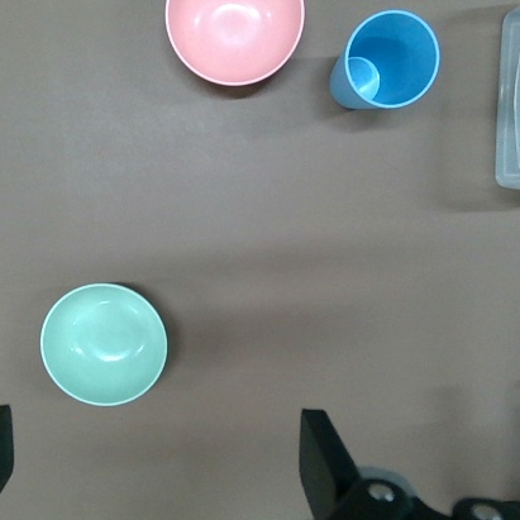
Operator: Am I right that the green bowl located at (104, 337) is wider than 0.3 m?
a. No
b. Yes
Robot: a
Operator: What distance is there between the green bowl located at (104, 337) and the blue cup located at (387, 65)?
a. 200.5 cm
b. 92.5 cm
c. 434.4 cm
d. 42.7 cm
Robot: d
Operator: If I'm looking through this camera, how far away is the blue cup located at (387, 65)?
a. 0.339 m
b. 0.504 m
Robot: b
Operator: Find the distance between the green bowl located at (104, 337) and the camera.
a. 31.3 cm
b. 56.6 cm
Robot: b
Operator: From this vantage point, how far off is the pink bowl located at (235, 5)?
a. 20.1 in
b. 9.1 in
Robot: a
